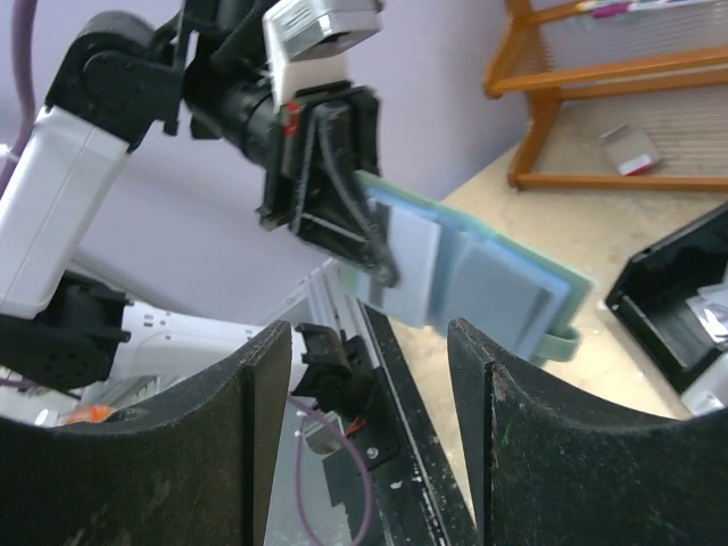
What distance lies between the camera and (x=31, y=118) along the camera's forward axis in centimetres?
29.4

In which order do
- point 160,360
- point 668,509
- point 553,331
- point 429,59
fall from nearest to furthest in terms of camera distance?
point 668,509, point 553,331, point 160,360, point 429,59

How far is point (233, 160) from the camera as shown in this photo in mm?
664

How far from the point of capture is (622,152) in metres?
0.578

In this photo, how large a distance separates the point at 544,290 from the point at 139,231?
25.50 inches

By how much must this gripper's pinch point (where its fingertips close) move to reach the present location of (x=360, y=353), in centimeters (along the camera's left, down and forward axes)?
(1.6, 9.6, 52.5)

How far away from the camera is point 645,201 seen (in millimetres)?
541

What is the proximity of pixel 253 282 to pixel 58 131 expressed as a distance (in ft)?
1.794

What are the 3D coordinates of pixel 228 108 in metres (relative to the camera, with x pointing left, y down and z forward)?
(0.097, -0.115, 0.300)

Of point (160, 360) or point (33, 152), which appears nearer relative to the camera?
point (33, 152)

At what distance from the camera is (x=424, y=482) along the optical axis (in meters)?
0.521

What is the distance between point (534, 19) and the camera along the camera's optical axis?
0.592 metres

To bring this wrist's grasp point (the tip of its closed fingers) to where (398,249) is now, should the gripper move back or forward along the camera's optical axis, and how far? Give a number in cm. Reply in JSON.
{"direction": "forward", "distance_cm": 14.4}

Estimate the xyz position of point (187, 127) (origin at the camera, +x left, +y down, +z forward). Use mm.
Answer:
(255, -209, 614)

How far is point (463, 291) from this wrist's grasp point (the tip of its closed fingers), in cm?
14.6

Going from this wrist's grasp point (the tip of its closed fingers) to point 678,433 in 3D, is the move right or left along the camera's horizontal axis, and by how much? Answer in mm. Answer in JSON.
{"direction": "right", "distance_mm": 30}

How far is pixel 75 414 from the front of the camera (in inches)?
30.10

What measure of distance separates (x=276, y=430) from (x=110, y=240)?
68.8cm

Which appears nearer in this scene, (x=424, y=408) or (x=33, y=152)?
(x=33, y=152)

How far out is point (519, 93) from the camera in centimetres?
70.4

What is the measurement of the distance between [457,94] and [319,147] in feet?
1.587

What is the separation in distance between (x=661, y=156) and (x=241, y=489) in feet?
2.103

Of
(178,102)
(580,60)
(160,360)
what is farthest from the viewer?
(580,60)

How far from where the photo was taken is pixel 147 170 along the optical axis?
0.638 m

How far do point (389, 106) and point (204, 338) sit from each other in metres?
0.428

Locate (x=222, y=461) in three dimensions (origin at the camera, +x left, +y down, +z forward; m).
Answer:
(0.027, 0.033, 0.081)

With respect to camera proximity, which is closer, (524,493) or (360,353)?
(524,493)
